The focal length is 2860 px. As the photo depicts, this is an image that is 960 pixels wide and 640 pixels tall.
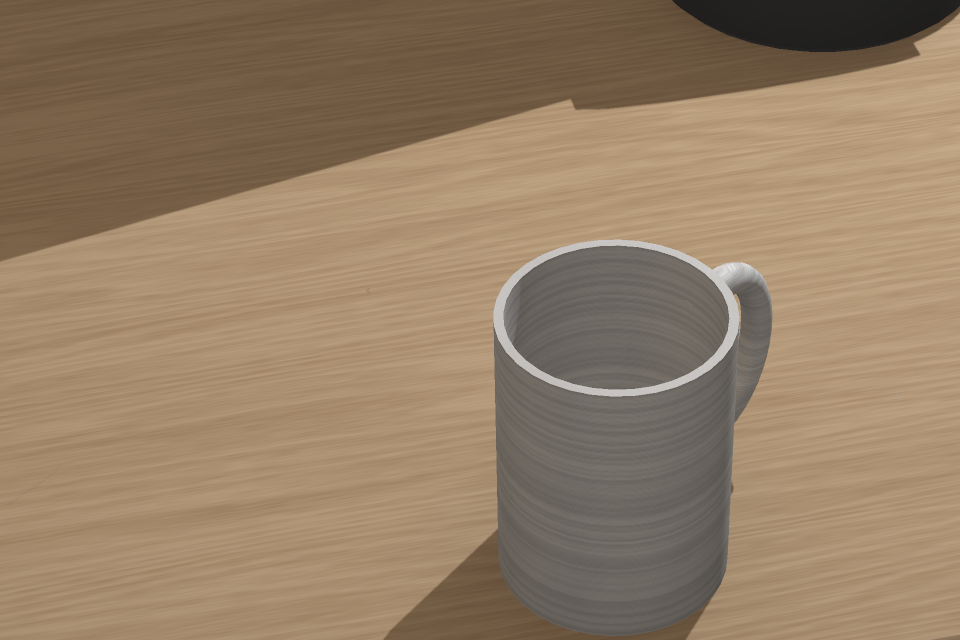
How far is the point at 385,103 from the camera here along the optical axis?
3.615 ft

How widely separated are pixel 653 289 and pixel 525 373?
0.069m

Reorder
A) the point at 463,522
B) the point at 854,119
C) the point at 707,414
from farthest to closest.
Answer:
1. the point at 854,119
2. the point at 463,522
3. the point at 707,414

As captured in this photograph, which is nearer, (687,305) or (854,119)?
(687,305)

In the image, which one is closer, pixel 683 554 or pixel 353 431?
pixel 683 554

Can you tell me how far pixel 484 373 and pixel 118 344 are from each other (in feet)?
0.421

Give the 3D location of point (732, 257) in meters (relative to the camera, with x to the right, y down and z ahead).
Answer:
(0.090, -0.022, 1.024)

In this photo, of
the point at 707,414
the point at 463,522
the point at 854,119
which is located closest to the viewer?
the point at 707,414

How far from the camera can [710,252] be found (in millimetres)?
1027

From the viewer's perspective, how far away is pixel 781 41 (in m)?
1.118

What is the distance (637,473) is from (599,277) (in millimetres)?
72

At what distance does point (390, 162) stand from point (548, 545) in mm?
249

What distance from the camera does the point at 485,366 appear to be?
0.981 meters

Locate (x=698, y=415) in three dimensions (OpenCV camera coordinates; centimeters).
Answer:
(6.4, 2.8, 83.5)

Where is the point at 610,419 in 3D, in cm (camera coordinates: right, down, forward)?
(3.8, 2.9, 82.5)

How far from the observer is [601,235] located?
1.036m

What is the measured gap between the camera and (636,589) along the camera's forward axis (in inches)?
34.23

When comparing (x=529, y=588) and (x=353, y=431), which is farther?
(x=353, y=431)

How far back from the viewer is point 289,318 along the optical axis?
100.3 centimetres

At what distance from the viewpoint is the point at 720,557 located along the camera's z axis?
2.916 feet

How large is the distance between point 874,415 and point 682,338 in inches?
4.07

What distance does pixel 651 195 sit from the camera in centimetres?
105.4

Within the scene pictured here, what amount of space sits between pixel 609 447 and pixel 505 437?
40 mm
